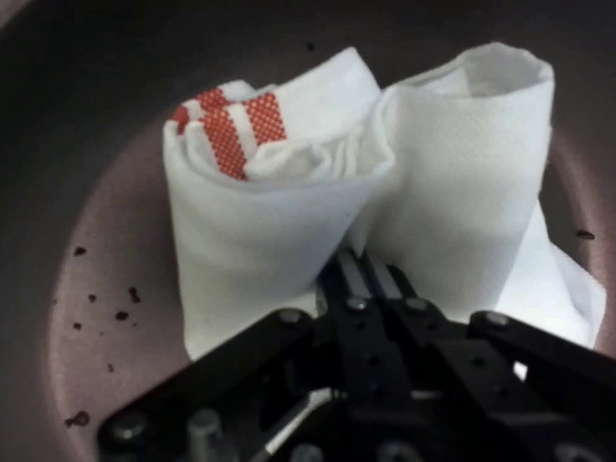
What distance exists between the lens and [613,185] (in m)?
0.204

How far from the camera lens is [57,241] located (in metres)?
0.165

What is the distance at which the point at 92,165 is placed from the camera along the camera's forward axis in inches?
6.40

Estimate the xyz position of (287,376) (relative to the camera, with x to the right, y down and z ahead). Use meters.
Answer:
(-0.005, 0.037, 0.118)

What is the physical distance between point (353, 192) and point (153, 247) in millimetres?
81

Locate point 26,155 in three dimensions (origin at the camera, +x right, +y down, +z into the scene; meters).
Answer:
(-0.089, -0.024, 0.142)

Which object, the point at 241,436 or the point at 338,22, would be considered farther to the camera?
the point at 338,22

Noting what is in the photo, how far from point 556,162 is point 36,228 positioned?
206 millimetres

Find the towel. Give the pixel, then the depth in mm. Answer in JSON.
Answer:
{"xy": [269, 218], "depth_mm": 148}

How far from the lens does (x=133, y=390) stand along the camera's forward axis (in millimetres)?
188

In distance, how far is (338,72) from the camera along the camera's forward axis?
16.8 centimetres

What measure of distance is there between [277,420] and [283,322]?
0.079 ft

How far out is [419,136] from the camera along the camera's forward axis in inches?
5.99

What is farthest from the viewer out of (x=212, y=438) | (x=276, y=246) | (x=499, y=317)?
(x=276, y=246)

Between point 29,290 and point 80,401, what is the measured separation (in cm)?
5.2

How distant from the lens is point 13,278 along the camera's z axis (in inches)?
6.22

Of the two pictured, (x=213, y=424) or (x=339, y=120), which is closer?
(x=213, y=424)

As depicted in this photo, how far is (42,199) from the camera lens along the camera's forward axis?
155 mm
